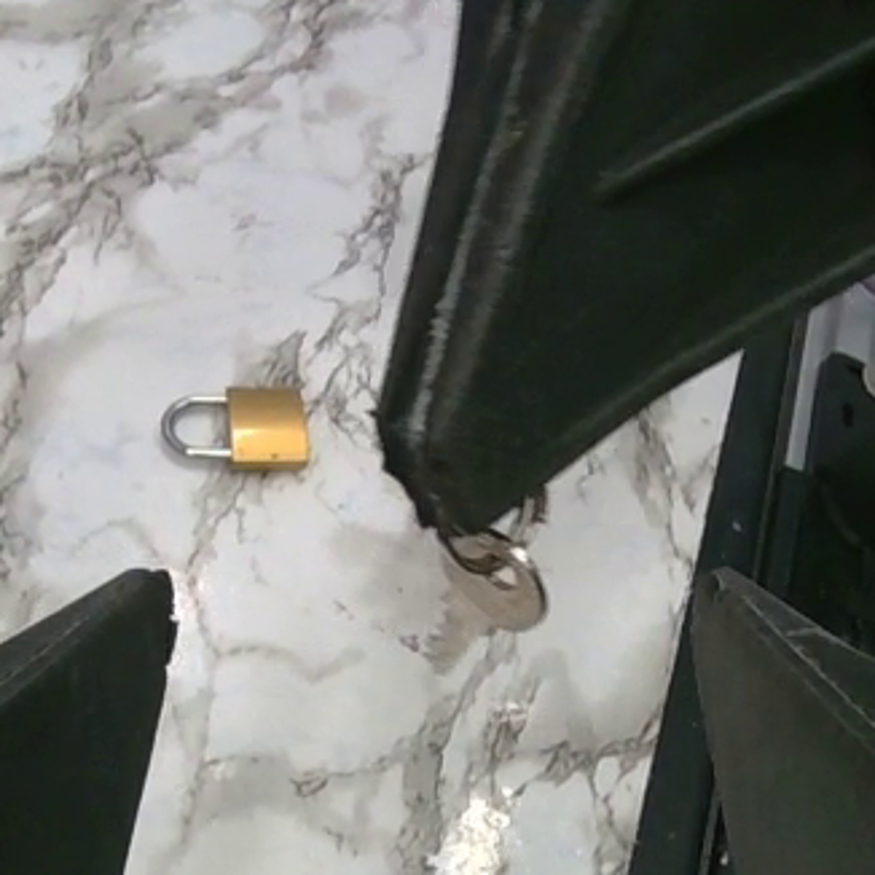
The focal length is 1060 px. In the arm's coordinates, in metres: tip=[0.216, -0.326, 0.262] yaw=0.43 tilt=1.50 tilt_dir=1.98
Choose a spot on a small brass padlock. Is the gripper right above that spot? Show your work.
Small brass padlock: pixel (267, 414)
Where the gripper would land: (429, 598)
Gap right in the image ≈ -0.013 m
Gap up in the image ≈ 0.197 m
Image right, in the arm's axes = (cos(yaw), sin(yaw)) = (cos(0.43), sin(0.43)) = (0.909, 0.417)
Image up, in the arm's axes = (-sin(yaw), cos(yaw)) = (-0.417, 0.909)
Move = gap right · image right + gap up · image up = -0.013 · (0.909, 0.417) + 0.197 · (-0.417, 0.909) = (-0.094, 0.174) m
Target = tip + move = (0.216, -0.326) + (-0.094, 0.174) = (0.122, -0.152) m
Length of the move = √((-0.094)² + 0.174²) = 0.198 m
Lined up (within 0.02 m)? 0.198 ≥ 0.02, so no
